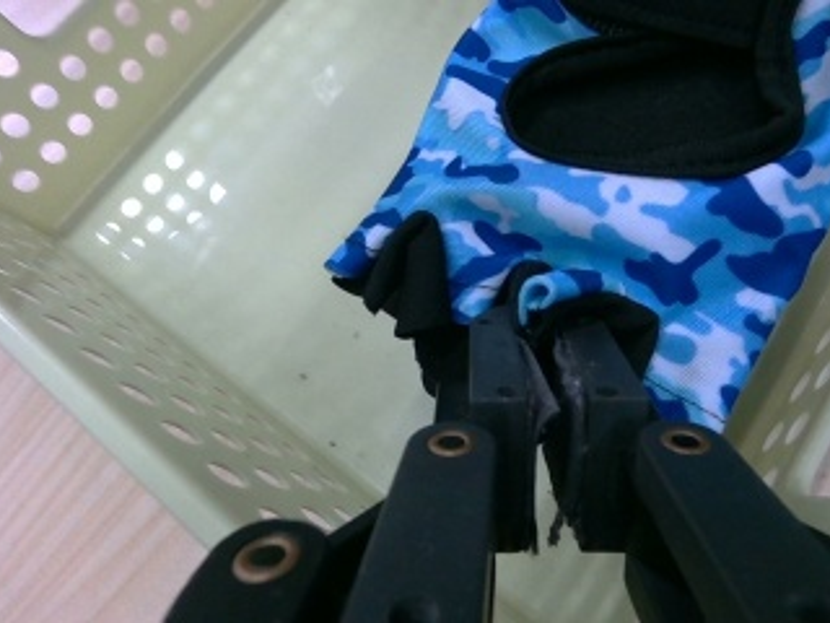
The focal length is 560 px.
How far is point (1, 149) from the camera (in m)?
0.202
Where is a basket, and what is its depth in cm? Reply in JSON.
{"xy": [177, 136], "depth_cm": 23.6}
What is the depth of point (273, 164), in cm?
22.1
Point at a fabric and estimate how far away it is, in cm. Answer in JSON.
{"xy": [683, 240], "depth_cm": 8.0}
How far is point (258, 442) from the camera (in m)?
0.148
